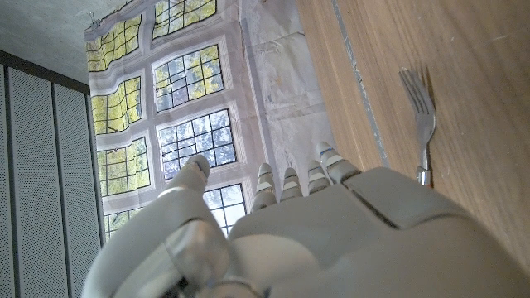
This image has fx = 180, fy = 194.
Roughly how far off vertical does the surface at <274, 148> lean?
3 degrees.

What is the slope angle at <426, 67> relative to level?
0 degrees.

